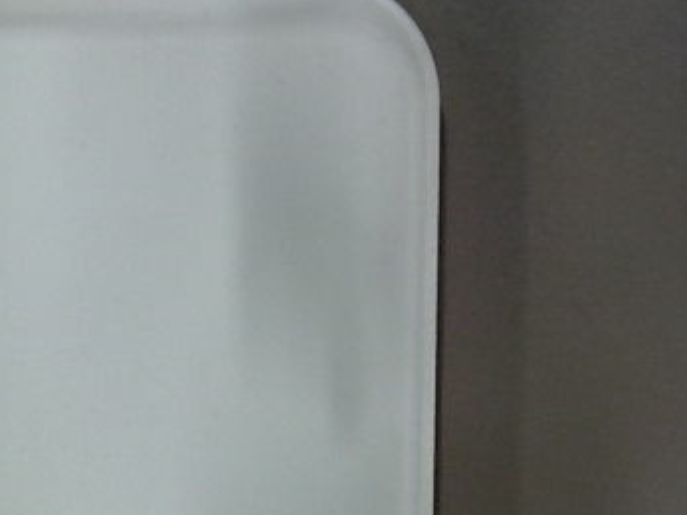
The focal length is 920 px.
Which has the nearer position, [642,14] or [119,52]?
[642,14]

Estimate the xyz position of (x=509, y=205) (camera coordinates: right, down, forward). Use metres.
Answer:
(0.044, -0.014, 0.239)

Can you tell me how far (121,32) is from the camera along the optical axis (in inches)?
10.42

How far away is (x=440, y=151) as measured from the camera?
0.800ft

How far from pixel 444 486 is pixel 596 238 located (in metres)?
0.077

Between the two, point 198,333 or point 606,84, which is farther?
point 198,333

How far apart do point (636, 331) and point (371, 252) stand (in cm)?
7.3

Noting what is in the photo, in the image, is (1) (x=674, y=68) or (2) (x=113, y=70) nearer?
(1) (x=674, y=68)

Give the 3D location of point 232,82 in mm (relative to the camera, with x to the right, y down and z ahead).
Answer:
(-30, -48, 257)

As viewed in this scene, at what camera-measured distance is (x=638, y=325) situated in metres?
0.231

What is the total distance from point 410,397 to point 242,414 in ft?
0.155

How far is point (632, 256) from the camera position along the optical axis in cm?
23.1

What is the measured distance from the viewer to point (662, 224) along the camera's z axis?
229 millimetres

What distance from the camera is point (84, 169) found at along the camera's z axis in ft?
0.877

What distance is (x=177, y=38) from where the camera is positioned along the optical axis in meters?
0.261

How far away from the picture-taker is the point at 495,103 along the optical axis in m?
0.240

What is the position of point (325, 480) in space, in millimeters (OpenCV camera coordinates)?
(-5, 60, 250)

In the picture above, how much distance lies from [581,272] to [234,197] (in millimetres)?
97

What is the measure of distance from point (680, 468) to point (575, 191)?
7.7 cm

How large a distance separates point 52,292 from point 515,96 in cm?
14.1

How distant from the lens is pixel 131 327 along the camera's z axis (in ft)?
0.865
